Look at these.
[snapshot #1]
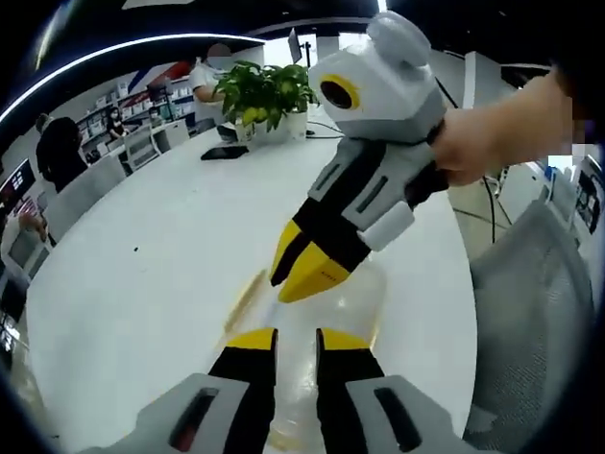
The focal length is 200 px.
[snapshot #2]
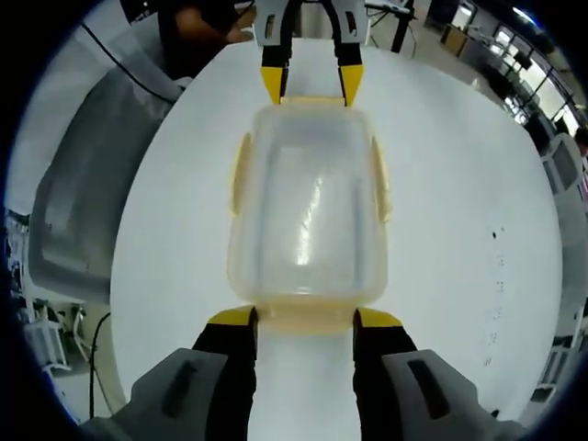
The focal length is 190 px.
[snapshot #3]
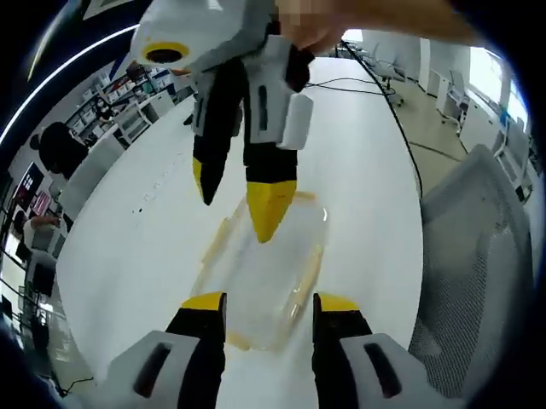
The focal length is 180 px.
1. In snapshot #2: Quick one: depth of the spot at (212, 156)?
22.7 cm
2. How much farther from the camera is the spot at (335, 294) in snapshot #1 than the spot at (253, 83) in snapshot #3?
14.9 cm
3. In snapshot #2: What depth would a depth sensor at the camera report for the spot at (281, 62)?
13.1 cm
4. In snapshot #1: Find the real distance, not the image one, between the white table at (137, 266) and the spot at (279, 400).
31.6 cm
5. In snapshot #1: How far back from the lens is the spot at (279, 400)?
14.0 cm
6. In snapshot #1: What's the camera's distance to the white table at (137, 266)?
26.8 cm
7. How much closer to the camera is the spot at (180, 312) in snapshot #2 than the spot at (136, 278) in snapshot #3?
8.7 cm
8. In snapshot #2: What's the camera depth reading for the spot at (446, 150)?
22.9 cm
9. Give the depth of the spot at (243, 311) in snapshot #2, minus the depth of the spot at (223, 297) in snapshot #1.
-13.5 cm
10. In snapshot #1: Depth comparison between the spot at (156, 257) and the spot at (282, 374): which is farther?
the spot at (156, 257)
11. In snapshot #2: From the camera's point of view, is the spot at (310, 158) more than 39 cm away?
no
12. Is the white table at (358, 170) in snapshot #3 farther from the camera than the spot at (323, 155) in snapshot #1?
no
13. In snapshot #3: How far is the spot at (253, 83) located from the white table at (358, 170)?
28.3 cm
